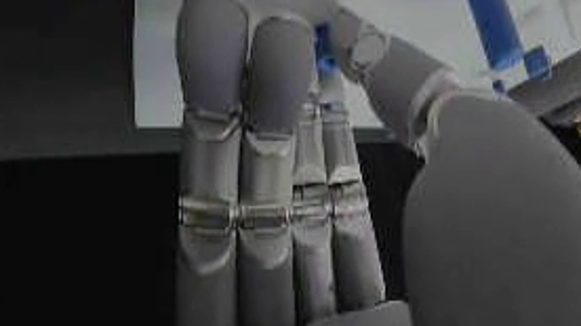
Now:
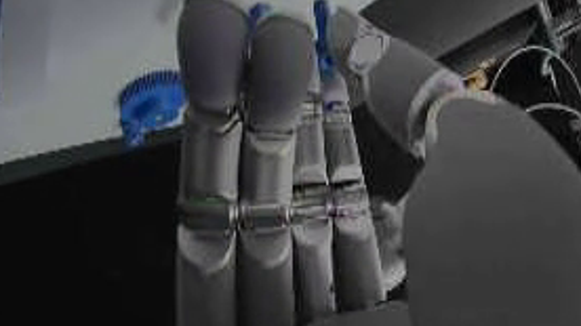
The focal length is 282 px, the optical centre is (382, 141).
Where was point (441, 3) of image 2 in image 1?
out of view
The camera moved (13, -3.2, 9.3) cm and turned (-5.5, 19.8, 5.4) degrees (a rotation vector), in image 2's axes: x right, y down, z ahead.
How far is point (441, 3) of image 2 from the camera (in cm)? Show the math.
In image 1: out of view, so can't triangulate
Depth ≈ 33.1 cm
